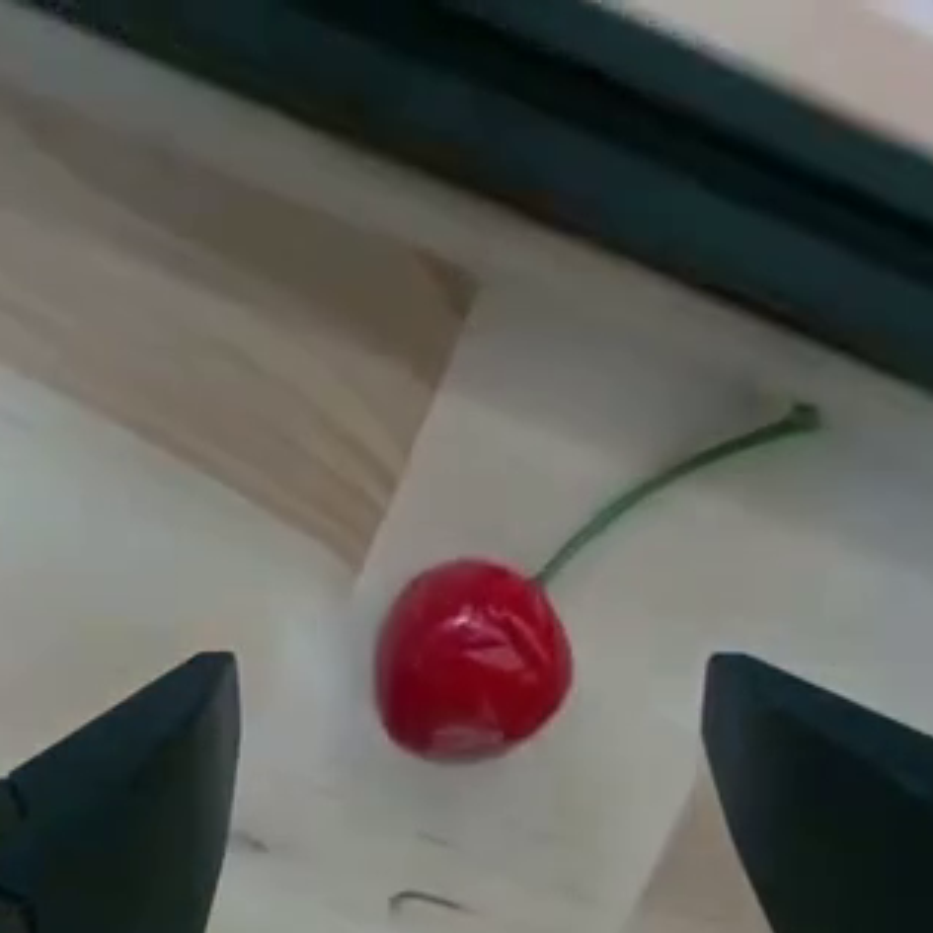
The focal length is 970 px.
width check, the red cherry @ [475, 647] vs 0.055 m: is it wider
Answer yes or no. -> no
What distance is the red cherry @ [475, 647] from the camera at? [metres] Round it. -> about 0.11 m
